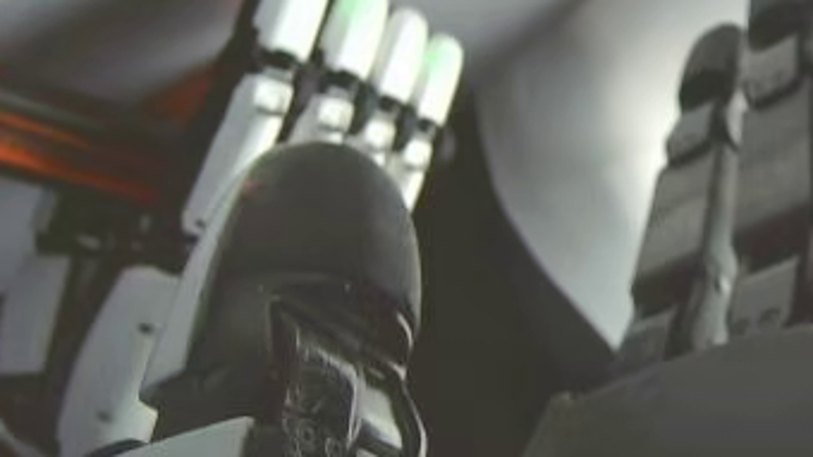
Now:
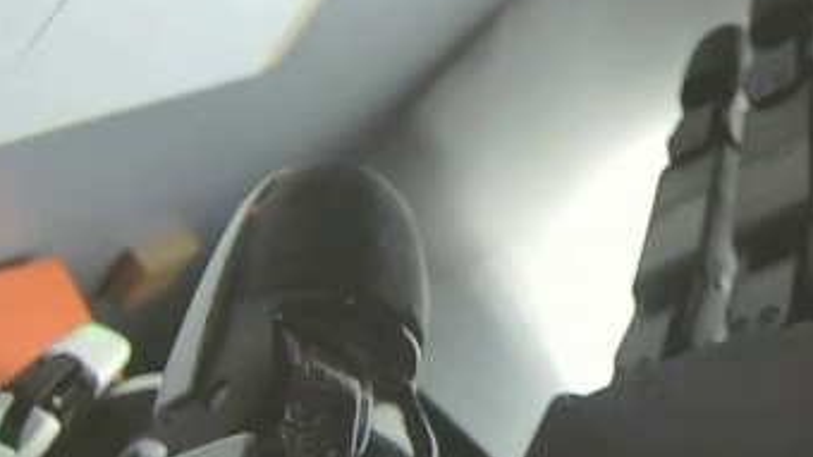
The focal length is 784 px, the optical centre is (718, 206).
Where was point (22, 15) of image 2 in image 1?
out of view
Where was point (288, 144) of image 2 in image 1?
[480, 19]
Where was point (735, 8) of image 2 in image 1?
out of view
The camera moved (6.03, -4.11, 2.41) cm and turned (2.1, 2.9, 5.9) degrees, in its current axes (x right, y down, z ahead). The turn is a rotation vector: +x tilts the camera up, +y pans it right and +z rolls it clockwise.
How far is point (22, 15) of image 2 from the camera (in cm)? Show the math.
Match in image 1: out of view, so can't triangulate
Estimated depth ≈ 18.8 cm
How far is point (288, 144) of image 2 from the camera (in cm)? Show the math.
Match in image 1: (480, 19)
Lens distortion: small
With the camera's turn undone = (480, 19) rotated by (-2.1, -2.9, -5.9) degrees = (421, 74)
Parallax in x = 421 - 288 = 133 px
Pixels from centre = 421 - 718 = -297 px
Depth = (focal length · move right - pixels from centre · move ahead) / parallax = (784 · 6.03 - (-297) · 2.41) / 133 = (4727.52 - (-715.77)) / 133 = 5443.29 / 133 = 40.9 cm
